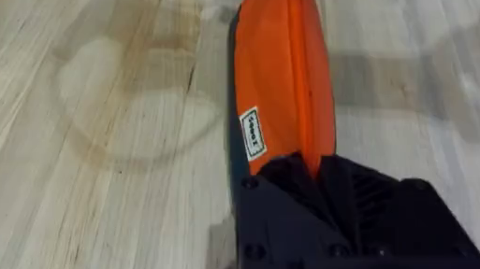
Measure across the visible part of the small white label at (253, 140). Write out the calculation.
Real span ~ 3.3 cm
Edges: (247, 110), (257, 158)
Span in pixels = sqrt((257 - 247)**2 + (158 - 110)**2) = 49 px
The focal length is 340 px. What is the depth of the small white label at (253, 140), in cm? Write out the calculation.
Depth = focal length * real span / span in pixels = 340 * 3.3 / 49 = 22.9 cm
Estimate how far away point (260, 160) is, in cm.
22.3
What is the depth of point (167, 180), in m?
0.270
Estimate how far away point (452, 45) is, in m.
0.378
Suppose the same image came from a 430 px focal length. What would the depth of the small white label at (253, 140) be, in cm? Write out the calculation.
Depth = focal length * real span / span in pixels = 430 * 3.3 / 49 = 29.0 cm
